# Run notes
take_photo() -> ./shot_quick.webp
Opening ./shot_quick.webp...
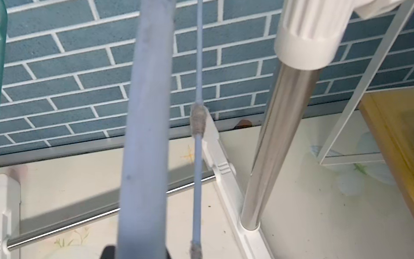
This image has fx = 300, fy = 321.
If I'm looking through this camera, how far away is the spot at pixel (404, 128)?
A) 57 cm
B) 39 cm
B)
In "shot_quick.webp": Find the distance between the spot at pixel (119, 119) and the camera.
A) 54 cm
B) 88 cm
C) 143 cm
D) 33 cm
A)
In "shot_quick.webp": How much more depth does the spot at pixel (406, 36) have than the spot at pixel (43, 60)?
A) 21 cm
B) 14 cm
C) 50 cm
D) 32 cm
B)
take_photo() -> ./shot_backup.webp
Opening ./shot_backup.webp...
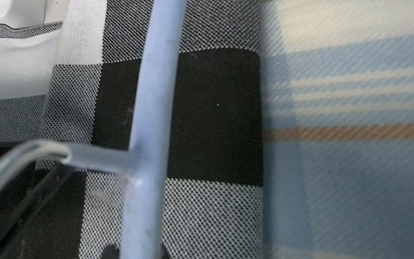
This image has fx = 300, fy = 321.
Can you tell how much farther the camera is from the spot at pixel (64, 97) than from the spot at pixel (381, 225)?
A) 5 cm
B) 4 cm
A)
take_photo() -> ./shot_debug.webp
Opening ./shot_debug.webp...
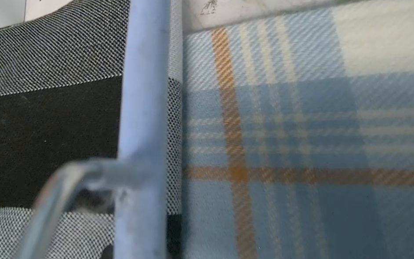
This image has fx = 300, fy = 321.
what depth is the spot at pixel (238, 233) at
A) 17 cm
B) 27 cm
A)
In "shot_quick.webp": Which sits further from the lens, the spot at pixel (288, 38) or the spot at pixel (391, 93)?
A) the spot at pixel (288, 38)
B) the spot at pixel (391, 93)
B)
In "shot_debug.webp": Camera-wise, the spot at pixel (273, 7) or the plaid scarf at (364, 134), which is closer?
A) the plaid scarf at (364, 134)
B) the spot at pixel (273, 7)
A)
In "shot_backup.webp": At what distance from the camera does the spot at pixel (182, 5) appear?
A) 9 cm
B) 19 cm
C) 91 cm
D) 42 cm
A)
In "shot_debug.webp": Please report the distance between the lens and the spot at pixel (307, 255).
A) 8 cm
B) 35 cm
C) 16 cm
C)
